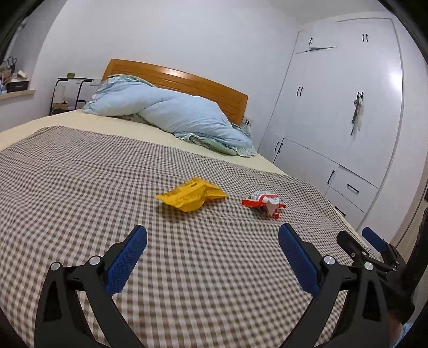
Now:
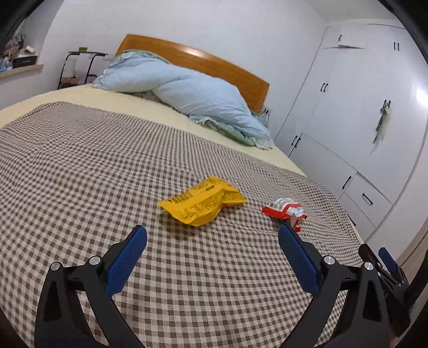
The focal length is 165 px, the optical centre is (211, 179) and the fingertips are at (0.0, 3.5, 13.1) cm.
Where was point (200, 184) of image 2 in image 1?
[186, 183]
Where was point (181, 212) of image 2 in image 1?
[172, 201]
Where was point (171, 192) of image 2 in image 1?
[164, 192]
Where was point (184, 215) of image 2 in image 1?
[175, 203]
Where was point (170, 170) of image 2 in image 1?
[162, 176]
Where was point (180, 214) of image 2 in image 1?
[171, 202]
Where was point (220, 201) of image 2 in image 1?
[203, 194]
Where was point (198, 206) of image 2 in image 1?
[185, 197]
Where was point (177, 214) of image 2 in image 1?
[169, 202]
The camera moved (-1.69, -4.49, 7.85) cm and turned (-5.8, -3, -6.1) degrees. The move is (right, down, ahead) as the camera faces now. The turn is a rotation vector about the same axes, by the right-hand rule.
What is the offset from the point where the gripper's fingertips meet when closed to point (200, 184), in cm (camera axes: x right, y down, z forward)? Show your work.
In image 1: (186, 183)
Lens distortion: small
Without the rotation = (186, 183) rotated by (5.8, 3, 6.1) degrees = (195, 164)
Disparity in y = 164 - 184 = -20 px
Pixels from centre = 164 - 179 = -15 px
Depth = (focal length · move down - pixels from centre · move ahead) / disparity = (165 · (-4.49) - (-15) · 7.85) / (-20) = (-740.85 - (-117.75)) / (-20) = -623.1 / (-20) = 31.2 cm
Right of the camera = (x - centre x) · depth / focal length = (200 - 211) · 31.2 / 165 = -2.1 cm
Down from the camera = (y - centre y) · depth / focal length = (184 - 179) · 31.2 / 165 = 0.9 cm
From the fingertips = (right, down, depth) - fingertips = (-2.1, 0.9, 31.2) - (0.0, 3.5, 13.1) = (-2.1, -2.6, 18.1) cm
Would the fingertips close on that exact spot? no
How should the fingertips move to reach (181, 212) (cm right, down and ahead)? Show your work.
In image 1: (172, 201)
Lens distortion: small
Without the rotation = (172, 201) rotated by (5.8, 3, 6.1) degrees = (180, 180)
Disparity in y = 180 - 212 = -32 px
Pixels from centre = 180 - 179 = 1 px
Depth = (focal length · move down - pixels from centre · move ahead) / disparity = (165 · (-4.49) - 1 · 7.85) / (-32) = (-740.85 - 7.85) / (-32) = -748.7 / (-32) = 23.4 cm
Right of the camera ≈ -4.4 cm
Down from the camera ≈ 4.8 cm
From the fingertips = (right, down, depth) - fingertips = (-4.4, 4.8, 23.4) - (0.0, 3.5, 13.1) = (-4.4, 1.3, 10.3) cm
Would the fingertips close on that exact spot? no
